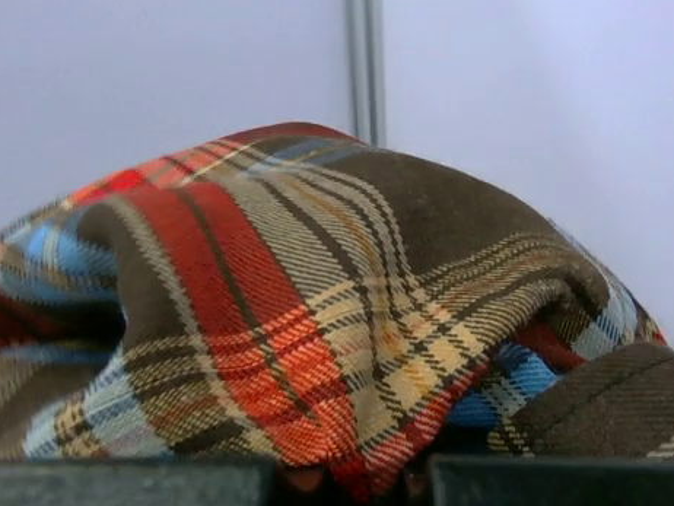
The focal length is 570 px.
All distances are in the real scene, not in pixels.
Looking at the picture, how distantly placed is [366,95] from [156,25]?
9.18 inches

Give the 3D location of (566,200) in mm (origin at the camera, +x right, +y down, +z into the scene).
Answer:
(186, -43, 453)

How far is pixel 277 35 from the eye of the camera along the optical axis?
2.008 feet

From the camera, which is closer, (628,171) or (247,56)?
(628,171)

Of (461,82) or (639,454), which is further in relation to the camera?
(461,82)

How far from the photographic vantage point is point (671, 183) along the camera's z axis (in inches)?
14.56

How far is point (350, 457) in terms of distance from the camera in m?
0.070

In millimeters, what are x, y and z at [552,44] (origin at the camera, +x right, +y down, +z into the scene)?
(167, -162, 440)

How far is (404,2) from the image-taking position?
0.593 m

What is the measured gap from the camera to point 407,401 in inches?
3.02

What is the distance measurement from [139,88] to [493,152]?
342 mm

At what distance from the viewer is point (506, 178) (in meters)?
0.509

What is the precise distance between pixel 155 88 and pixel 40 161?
126 millimetres

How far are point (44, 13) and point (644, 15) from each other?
478mm

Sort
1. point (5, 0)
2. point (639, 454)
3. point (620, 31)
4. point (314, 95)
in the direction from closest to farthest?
point (639, 454), point (620, 31), point (5, 0), point (314, 95)

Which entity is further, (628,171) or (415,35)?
(415,35)

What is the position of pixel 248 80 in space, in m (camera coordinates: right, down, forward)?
(-0.091, -0.179, 0.613)

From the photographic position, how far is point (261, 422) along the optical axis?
2.69 inches

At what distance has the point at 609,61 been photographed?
39.9 centimetres

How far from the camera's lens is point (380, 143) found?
684 mm

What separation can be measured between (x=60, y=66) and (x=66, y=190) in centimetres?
11.2

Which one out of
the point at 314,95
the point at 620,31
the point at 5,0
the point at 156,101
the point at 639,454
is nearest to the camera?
the point at 639,454

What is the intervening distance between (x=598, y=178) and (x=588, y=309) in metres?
0.359
